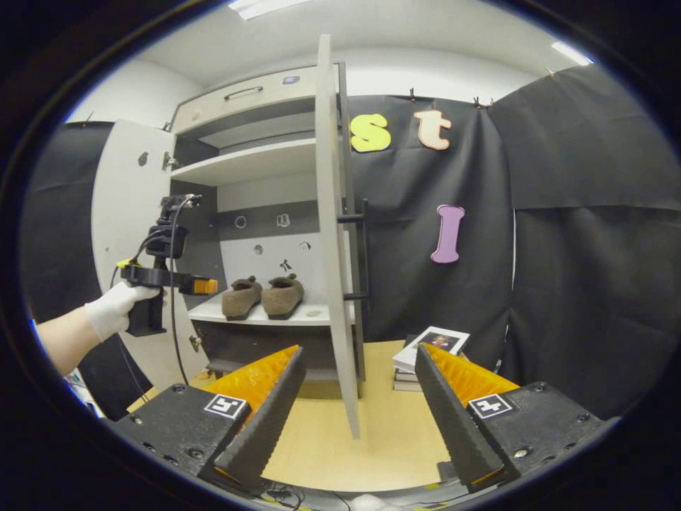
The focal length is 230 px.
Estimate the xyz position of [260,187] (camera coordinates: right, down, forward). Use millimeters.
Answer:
(-290, -279, 749)

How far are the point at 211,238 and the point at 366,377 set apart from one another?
30.06 inches

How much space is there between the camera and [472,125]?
0.806 m

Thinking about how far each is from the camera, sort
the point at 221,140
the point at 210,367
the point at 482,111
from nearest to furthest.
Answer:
the point at 210,367, the point at 221,140, the point at 482,111

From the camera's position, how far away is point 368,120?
0.898 meters

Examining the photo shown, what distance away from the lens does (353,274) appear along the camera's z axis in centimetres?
46.8

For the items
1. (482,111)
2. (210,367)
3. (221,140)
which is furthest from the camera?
(482,111)

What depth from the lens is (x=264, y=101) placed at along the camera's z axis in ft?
1.363

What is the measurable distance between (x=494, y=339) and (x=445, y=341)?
61.4 centimetres

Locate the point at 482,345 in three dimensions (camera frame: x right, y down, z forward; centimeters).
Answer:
(78.2, 57.0, 99.2)

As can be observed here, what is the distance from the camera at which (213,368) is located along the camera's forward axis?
52.3 centimetres

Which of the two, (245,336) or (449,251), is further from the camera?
(449,251)

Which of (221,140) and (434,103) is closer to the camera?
(221,140)

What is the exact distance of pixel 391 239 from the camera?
988 millimetres

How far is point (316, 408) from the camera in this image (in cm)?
50.4

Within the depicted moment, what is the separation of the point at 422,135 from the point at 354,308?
3.099ft

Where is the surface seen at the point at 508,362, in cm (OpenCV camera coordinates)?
(95.0, 69.7, 89.4)

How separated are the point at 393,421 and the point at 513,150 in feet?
4.246

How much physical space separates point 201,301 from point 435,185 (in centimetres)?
106.6

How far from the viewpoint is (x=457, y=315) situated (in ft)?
3.264

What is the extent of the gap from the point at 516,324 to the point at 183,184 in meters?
1.567

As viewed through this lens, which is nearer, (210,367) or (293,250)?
(210,367)

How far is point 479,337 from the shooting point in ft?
3.241
